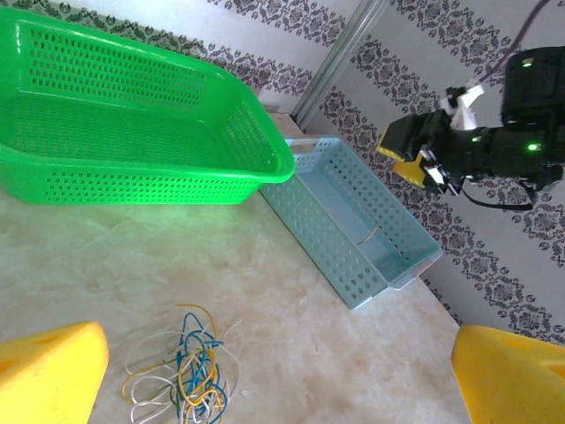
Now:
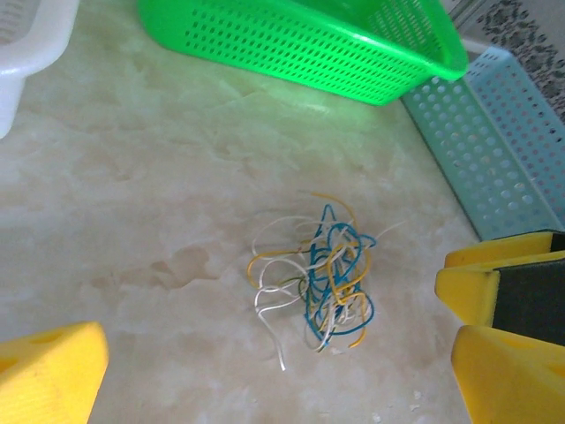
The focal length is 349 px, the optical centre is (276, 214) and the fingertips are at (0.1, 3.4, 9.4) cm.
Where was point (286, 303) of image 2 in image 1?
[161, 410]
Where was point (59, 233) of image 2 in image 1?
out of view
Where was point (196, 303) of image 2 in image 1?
out of view
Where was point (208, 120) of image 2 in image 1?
[77, 260]
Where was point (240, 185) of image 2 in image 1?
[112, 312]
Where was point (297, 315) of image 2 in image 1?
[173, 417]
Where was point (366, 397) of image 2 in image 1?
out of view
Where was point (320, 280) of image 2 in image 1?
[184, 384]
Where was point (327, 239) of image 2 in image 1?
[185, 348]
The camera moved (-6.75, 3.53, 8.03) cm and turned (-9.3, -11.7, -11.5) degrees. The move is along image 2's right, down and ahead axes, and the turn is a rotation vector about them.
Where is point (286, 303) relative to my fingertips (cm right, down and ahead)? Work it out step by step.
Same point in image 1: (161, 410)
Lens distortion: small
With the camera's turn undone = (161, 410) rotated by (9.3, 11.7, 11.5) degrees = (214, 317)
Disparity in x = 214 − 286 = -72 px
Pixels from centre = 214 − 276 = -62 px
Depth = (focal length × move right − pixels from centre × move ahead) ÷ disparity = (349 × (-6.75) − (-62) × 8.03) ÷ (-72) = (-2355.75 − (-497.86)) ÷ (-72) = -1857.89 ÷ (-72) = 25.8 cm
Right of the camera = (x − centre x) × depth ÷ focal length = (286 − 276) × 25.8 ÷ 349 = 0.7 cm
Down from the camera = (y − centre y) × depth ÷ focal length = (303 − 214) × 25.8 ÷ 349 = 6.6 cm
Offset = (right, down, depth) − fingertips = (0.7, 6.6, 25.8) − (0.1, 3.4, 9.4) = (0.6, 3.2, 16.4) cm
Would closing now pinch that exact spot? no
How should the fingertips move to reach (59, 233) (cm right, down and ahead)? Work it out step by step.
Same point in image 1: out of view, so can't triangulate
Depth ≈ 21.0 cm
Right of the camera = (x − centre x) × depth ÷ focal length = (59 − 276) × 21.0 ÷ 349 = -13.1 cm
Down from the camera = (y − centre y) × depth ÷ focal length = (233 − 214) × 21.0 ÷ 349 = 1.1 cm
Offset = (right, down, depth) − fingertips = (-13.1, 1.1, 21.0) − (0.1, 3.4, 9.4) = (-13.2, -2.3, 11.6) cm
Would closing now pinch that exact spot? no
